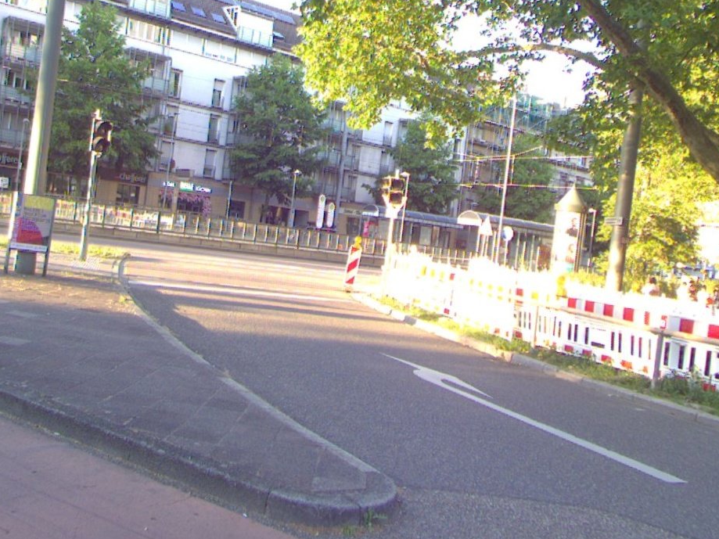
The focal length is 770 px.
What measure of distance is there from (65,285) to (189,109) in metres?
50.3

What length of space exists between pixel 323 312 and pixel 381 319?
1.28 meters

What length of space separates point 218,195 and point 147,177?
6476 mm

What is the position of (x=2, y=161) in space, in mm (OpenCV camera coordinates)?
(-24511, -7126, 50978)

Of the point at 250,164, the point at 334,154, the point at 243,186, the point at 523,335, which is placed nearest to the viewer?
the point at 523,335

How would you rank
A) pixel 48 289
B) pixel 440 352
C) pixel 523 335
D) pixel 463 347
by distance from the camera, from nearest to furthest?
pixel 48 289, pixel 440 352, pixel 463 347, pixel 523 335

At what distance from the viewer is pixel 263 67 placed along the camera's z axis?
5981 centimetres

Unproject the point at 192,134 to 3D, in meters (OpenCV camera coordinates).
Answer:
(-13.36, -10.37, 60.14)

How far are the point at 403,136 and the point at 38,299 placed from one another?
2636 inches

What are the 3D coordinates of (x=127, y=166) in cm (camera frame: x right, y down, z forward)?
(-1558, -663, 5034)

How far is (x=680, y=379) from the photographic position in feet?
35.1

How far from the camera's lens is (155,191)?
58.5m

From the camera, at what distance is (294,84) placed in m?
59.6

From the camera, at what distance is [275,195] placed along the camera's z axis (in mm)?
60982

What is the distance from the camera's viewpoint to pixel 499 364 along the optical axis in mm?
11654

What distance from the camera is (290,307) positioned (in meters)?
14.9

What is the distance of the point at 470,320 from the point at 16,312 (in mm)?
9154

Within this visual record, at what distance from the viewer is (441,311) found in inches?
645

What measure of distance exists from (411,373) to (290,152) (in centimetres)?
4852

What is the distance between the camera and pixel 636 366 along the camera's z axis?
1143cm

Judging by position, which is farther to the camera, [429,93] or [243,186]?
[243,186]

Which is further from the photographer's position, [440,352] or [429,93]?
[429,93]

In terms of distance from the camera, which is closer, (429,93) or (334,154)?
(429,93)
